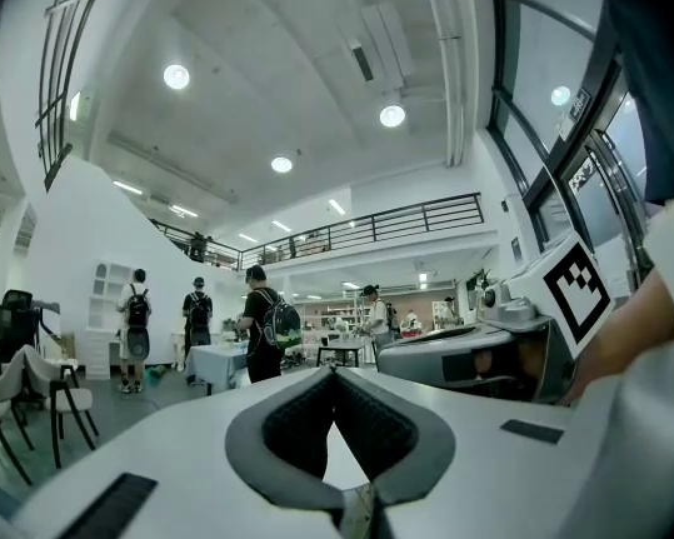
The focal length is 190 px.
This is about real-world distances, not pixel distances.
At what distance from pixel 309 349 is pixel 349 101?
6908mm

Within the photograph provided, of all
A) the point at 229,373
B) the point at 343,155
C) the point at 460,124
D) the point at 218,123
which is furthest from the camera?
the point at 343,155

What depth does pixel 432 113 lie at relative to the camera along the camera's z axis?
387.1cm

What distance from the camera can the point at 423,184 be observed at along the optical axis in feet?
15.835

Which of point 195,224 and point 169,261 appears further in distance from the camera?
point 195,224

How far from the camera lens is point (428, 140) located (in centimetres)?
461.1

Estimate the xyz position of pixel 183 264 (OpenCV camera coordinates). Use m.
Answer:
(-3.744, -0.134, 3.826)

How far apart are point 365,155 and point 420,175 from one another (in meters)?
1.817

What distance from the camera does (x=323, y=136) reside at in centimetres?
483.2

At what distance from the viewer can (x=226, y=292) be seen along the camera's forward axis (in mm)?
6750

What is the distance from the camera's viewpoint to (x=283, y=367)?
403.0cm

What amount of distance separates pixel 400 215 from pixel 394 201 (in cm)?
48.5

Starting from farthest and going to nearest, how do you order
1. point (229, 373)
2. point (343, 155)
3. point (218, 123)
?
point (343, 155) > point (218, 123) > point (229, 373)

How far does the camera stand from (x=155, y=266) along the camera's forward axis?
10.179ft

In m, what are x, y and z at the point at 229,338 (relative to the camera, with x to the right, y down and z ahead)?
(-1.364, 0.876, 2.115)

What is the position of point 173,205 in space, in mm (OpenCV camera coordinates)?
(-6957, -2762, 6278)

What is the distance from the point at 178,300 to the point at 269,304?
11.181 feet

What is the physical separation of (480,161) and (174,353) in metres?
8.147

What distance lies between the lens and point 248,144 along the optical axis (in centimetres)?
468.8

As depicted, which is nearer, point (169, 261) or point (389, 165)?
point (169, 261)

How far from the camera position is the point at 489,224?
141.70 inches

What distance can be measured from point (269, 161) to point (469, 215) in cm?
610.1

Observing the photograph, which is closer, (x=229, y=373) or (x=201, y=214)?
(x=229, y=373)
